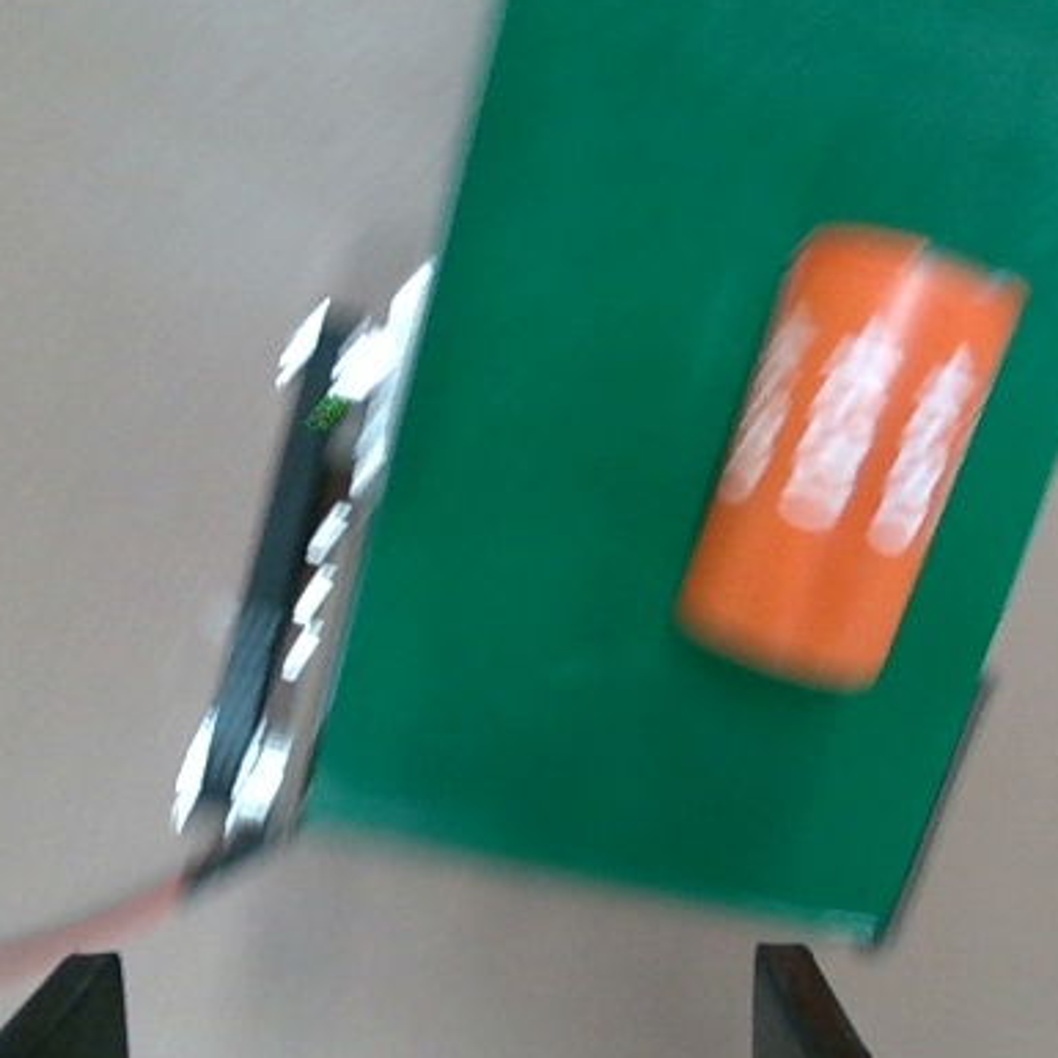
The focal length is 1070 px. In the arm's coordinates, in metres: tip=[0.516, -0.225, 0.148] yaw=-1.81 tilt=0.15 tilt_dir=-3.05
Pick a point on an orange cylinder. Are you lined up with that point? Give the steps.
Orange cylinder: pixel (886, 339)
Where the gripper would land: (451, 747)
Error right in the picture ≈ 0.091 m
Error up in the picture ≈ 0.093 m
Picture right, in the arm's axes = (cos(yaw), sin(yaw)) = (cos(-1.81), sin(-1.81)) = (-0.237, -0.972)
Picture up, in the arm's axes = (-sin(yaw), cos(yaw)) = (0.972, -0.237)
Move = error right · picture right + error up · picture up = 0.091 · (-0.237, -0.972) + 0.093 · (0.972, -0.237) = (0.069, -0.110) m
Target = tip + move = (0.516, -0.225) + (0.069, -0.110) = (0.585, -0.335) m
Length of the move = √(0.069² + (-0.110)²) = 0.130 m
Lined up (within 0.02 m)? 0.130 ≥ 0.02, so no
